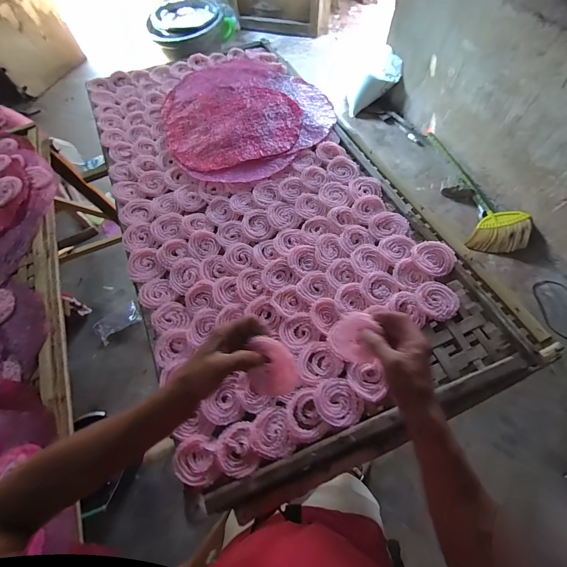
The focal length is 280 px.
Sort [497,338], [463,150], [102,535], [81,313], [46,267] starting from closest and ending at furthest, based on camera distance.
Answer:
[497,338] < [46,267] < [102,535] < [81,313] < [463,150]

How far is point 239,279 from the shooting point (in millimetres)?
577

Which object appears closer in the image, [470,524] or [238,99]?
[470,524]

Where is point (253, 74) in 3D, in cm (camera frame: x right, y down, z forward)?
(-8.9, -61.8, 83.9)

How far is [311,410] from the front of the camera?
47.7 centimetres

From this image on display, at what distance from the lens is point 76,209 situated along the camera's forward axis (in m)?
1.598

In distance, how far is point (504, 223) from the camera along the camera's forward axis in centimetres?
151.5

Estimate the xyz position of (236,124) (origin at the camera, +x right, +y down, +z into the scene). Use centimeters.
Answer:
(-12.7, -42.4, 75.3)

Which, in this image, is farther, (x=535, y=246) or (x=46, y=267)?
(x=535, y=246)

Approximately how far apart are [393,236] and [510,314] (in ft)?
0.852

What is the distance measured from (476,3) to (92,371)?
8.699ft

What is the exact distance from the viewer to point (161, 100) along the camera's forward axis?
0.829m

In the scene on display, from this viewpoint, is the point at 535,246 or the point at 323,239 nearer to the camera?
the point at 323,239

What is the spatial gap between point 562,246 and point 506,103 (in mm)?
742

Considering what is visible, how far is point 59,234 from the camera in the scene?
161.3 cm

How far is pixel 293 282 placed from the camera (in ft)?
1.914

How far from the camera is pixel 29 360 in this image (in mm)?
482

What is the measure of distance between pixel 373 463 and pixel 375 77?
2.174m

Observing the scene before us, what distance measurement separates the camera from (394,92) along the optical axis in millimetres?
1894

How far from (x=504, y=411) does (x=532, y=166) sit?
116.8 cm

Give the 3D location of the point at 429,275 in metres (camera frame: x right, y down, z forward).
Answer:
(0.283, -0.016, 0.554)

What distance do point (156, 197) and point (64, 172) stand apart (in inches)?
17.69

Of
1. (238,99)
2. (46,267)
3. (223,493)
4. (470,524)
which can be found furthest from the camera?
(238,99)
